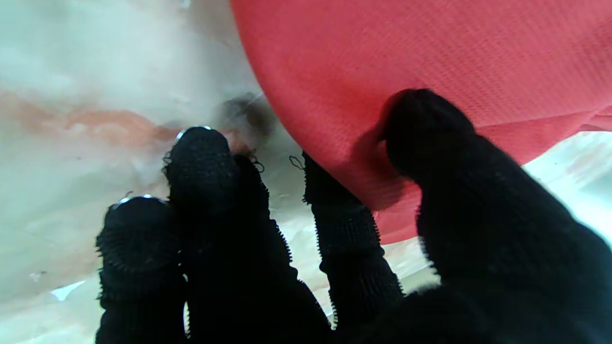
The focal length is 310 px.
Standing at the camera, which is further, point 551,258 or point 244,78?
point 244,78

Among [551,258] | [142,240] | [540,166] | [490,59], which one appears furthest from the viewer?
[540,166]

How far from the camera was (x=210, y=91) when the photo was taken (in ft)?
0.308

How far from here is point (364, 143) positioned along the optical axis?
10.2 cm

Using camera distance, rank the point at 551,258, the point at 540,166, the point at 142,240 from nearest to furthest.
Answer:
the point at 551,258 → the point at 142,240 → the point at 540,166

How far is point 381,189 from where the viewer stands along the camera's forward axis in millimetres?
113

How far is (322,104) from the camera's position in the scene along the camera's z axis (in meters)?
0.091

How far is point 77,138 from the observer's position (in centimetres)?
8.5

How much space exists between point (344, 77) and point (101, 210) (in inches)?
3.80

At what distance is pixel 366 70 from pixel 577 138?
1.064ft

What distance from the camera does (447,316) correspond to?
0.050 m

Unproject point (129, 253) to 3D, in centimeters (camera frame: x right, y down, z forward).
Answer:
(-4.4, 2.0, 7.5)

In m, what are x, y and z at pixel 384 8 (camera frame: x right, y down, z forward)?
(0.020, -0.043, 0.082)

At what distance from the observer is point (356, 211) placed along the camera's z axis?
0.376 feet

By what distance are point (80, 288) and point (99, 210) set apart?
5.7cm

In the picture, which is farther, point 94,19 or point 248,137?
point 248,137

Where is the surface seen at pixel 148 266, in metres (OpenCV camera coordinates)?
(-0.040, 0.024, 0.077)

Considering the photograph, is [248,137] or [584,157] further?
[584,157]

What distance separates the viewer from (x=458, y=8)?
0.301 feet

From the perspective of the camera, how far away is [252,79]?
3.84 inches

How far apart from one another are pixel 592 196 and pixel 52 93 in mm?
735

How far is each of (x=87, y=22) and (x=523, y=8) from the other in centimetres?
12.4

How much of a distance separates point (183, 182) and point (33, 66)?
0.043 meters
